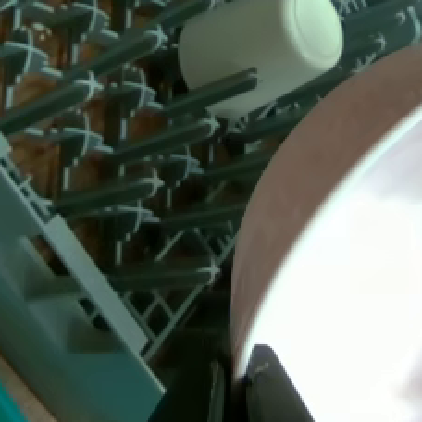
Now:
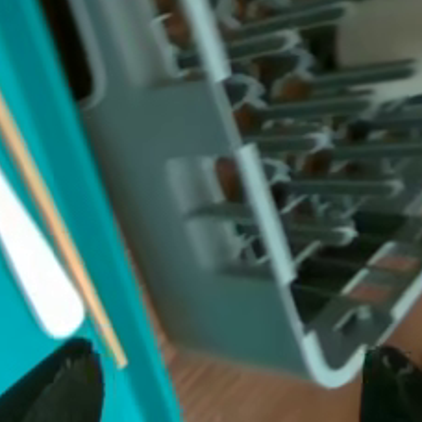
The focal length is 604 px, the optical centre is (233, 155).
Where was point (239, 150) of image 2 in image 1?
[48, 227]
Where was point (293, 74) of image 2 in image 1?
[142, 107]
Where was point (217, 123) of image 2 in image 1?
[16, 202]
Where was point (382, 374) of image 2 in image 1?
on the gripper
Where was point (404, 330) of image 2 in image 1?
hidden
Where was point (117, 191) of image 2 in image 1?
out of view
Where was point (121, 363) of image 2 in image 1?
out of view
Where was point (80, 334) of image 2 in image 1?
out of view
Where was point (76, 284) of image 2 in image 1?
out of view
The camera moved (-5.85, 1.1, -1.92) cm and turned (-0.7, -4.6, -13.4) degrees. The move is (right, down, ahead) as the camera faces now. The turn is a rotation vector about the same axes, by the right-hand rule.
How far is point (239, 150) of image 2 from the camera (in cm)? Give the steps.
Same point in image 1: (48, 227)
Lens distortion: small
Corrected for the turn = (48, 227) rotated by (0.7, 4.6, 13.4) degrees = (89, 180)
Parallax in x = 89 - 239 = -150 px
Pixels from centre = 89 - 233 = -144 px
Depth = (focal length · move right - pixels from centre · move ahead) / parallax = (604 · (-5.85) - (-144) · (-1.92)) / (-150) = (-3533.4 - 276.48) / (-150) = -3809.88 / (-150) = 25.4 cm
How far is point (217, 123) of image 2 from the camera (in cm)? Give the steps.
Same point in image 1: (16, 202)
Lens distortion: small
Corrected for the turn = (16, 202) rotated by (0.7, 4.6, 13.4) degrees = (65, 149)
Parallax in x = 65 - 217 = -152 px
Pixels from centre = 65 - 233 = -168 px
Depth = (focal length · move right - pixels from centre · move ahead) / parallax = (604 · (-5.85) - (-168) · (-1.92)) / (-152) = (-3533.4 - 322.56) / (-152) = -3855.96 / (-152) = 25.4 cm
